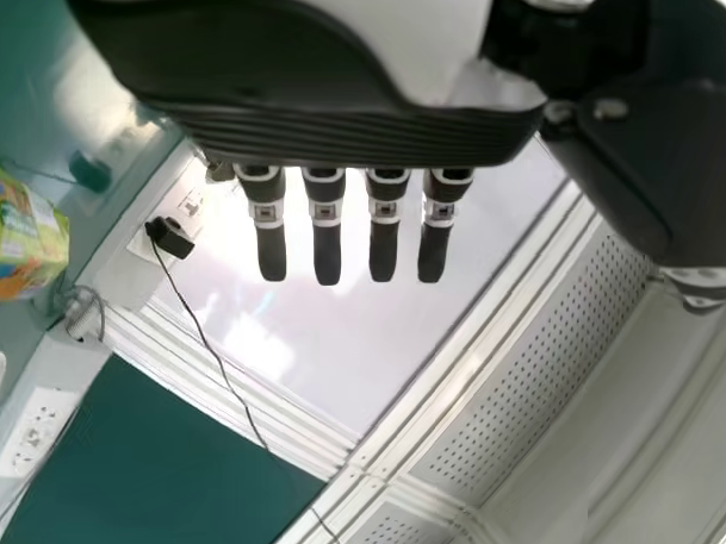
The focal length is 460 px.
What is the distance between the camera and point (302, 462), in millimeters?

738 mm

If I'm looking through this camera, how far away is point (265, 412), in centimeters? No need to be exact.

70 cm

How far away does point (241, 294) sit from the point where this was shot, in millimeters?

645 mm

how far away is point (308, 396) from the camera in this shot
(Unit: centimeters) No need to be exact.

72 cm

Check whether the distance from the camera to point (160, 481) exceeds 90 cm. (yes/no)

No

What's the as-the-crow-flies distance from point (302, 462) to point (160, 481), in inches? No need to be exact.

9 in

